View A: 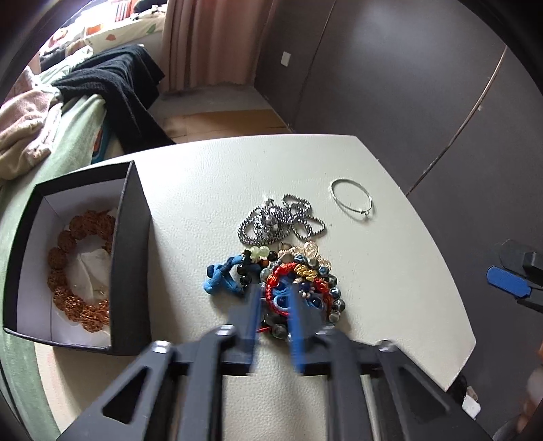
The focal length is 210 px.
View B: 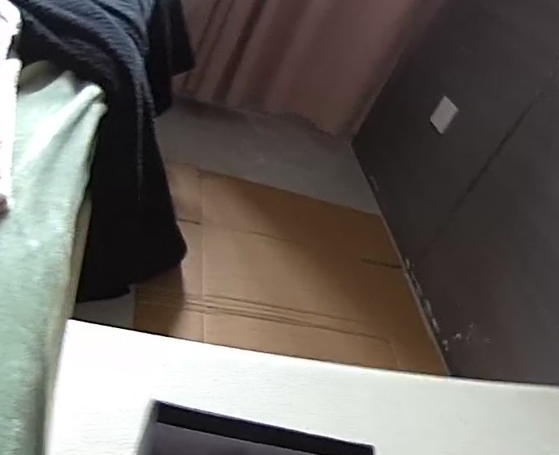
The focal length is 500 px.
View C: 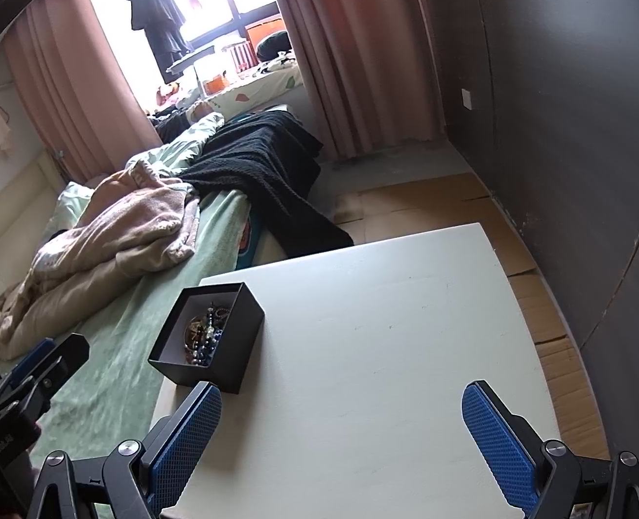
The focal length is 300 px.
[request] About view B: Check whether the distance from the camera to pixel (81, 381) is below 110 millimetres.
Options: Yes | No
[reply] No
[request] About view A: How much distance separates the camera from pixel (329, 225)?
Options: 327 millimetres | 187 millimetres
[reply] 187 millimetres
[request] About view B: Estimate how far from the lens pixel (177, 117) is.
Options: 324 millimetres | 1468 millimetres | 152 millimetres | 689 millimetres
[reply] 1468 millimetres
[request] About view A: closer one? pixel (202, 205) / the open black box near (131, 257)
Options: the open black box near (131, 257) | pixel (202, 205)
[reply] the open black box near (131, 257)
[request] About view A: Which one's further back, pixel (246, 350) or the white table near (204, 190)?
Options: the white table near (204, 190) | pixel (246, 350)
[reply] the white table near (204, 190)
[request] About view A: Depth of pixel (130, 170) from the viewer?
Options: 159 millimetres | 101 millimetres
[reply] 101 millimetres
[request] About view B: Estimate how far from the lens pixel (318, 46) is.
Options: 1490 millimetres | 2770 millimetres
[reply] 1490 millimetres
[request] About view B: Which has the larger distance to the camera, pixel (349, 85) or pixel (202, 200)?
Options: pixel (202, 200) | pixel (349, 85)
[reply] pixel (349, 85)
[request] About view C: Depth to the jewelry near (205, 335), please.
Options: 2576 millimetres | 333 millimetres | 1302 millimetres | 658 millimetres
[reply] 333 millimetres
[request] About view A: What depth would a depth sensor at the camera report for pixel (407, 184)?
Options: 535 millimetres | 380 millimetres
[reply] 535 millimetres
